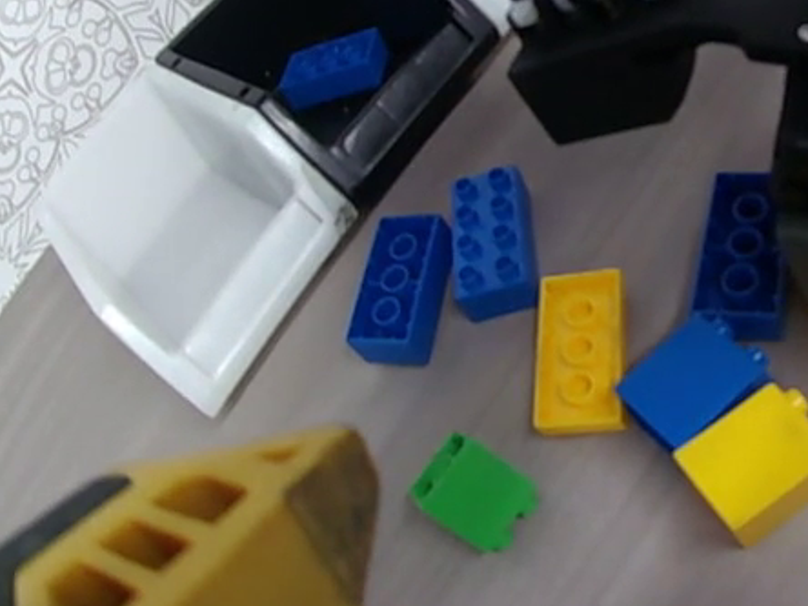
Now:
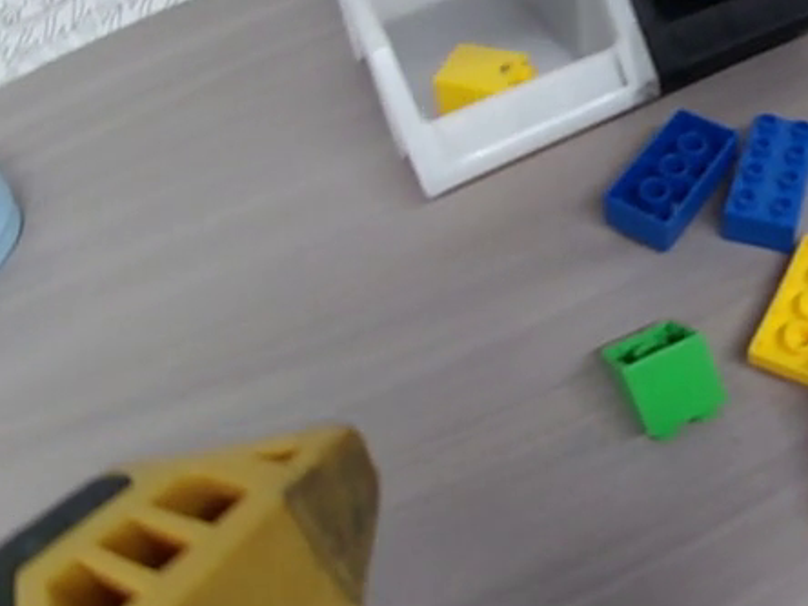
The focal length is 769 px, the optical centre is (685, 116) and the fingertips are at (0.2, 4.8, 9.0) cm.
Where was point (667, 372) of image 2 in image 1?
[463, 486]
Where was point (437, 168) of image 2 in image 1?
[203, 389]
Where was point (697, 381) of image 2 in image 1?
[498, 478]
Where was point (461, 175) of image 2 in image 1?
[227, 384]
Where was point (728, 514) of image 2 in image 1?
[601, 589]
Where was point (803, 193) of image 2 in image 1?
[528, 240]
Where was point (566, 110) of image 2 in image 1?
[283, 275]
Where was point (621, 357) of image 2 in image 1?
[421, 491]
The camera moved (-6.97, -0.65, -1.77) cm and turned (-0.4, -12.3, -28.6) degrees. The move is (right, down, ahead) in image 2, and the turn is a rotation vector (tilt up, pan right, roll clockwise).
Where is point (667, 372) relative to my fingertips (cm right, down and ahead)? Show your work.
Same point in image 1: (463, 486)
Lens distortion: too large to triangulate
Estimated depth ≈ 25.6 cm
Right of the camera ≈ -0.6 cm
Down from the camera ≈ 8.9 cm
From the fingertips = (right, down, depth) - fingertips = (-0.6, 8.9, 25.6) - (0.2, 4.8, 9.0) = (-0.8, 4.1, 16.6) cm
Between the fingers? no
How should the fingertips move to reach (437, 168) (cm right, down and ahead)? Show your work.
Same point in image 1: (203, 389)
Lens distortion: too large to triangulate
Estimated depth ≈ 31.3 cm
Right of the camera ≈ -10.5 cm
Down from the camera ≈ 2.2 cm
From the fingertips = (right, down, depth) - fingertips = (-10.5, 2.2, 31.3) - (0.2, 4.8, 9.0) = (-10.7, -2.6, 22.3) cm
Between the fingers? no
